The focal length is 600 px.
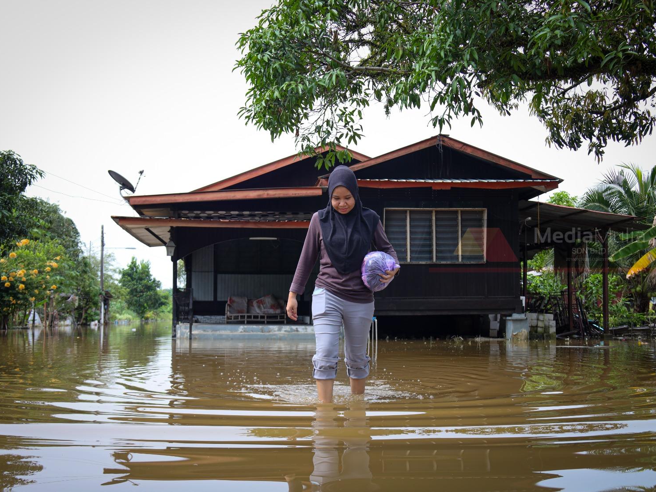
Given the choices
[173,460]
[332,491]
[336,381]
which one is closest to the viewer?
[332,491]

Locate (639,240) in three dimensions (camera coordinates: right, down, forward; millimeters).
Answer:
(5015, -89, 9746)

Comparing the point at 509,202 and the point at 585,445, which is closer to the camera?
the point at 585,445

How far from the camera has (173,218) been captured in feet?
41.4

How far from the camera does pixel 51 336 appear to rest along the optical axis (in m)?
16.2

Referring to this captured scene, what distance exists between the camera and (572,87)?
9.23m

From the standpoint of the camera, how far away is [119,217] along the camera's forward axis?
12495 mm

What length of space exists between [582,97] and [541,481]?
9.06m

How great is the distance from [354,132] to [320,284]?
20.6 ft

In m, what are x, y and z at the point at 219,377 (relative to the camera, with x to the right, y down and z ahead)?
(-1.07, 1.29, 5.91)

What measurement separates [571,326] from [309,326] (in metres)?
7.79

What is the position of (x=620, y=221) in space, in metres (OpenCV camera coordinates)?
(6.87, -0.59, 14.21)

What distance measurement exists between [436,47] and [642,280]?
1823cm

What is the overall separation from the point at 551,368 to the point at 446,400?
3112mm

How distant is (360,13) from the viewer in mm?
10153

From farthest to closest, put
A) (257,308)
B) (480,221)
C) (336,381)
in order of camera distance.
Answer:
(257,308) > (480,221) > (336,381)

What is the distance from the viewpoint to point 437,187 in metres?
12.4

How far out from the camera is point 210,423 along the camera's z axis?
10.5 ft

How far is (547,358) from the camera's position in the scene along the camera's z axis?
8440 mm

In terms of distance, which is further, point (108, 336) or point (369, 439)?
point (108, 336)

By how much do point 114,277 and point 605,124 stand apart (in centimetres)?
4938

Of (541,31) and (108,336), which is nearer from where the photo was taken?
(541,31)

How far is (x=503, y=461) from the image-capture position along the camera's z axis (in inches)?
94.8
